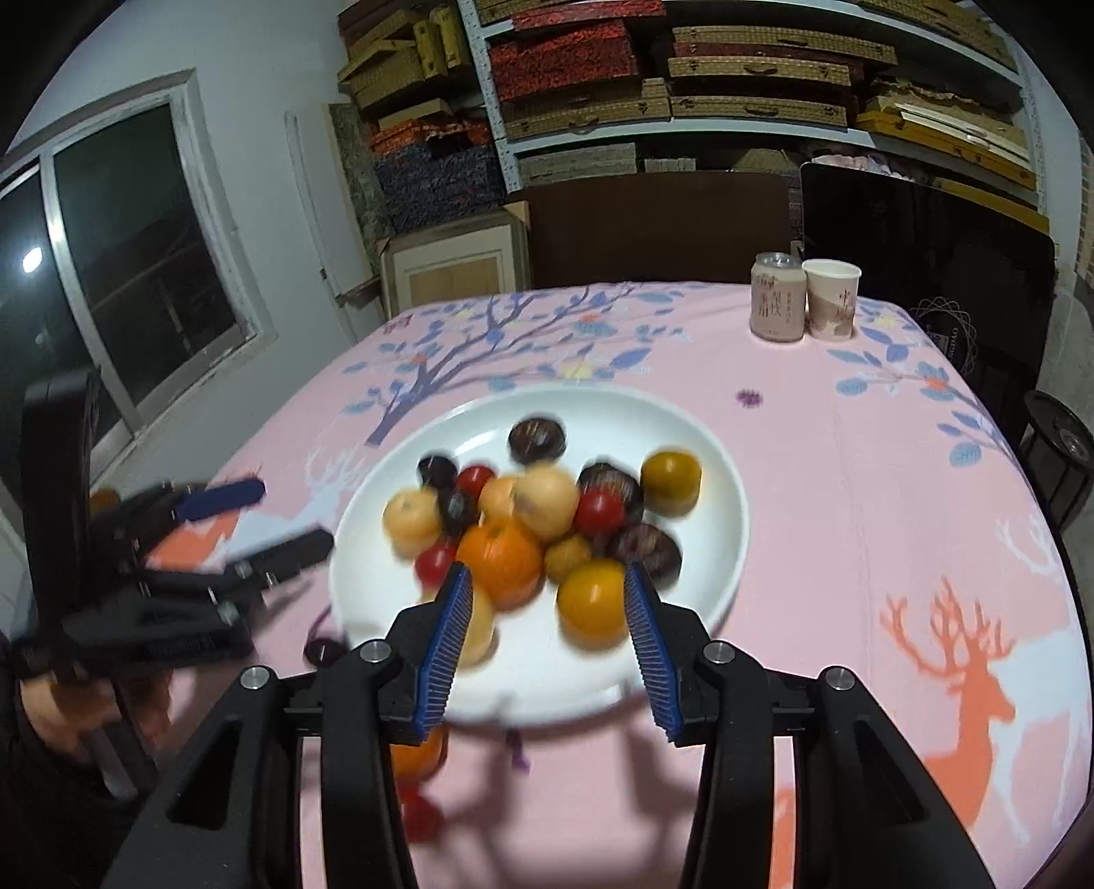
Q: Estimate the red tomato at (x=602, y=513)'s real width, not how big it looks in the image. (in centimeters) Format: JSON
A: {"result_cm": 2.7}
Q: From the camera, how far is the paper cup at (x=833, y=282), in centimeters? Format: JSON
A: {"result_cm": 34.1}
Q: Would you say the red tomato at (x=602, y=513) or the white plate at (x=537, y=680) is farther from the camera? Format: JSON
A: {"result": "red tomato"}
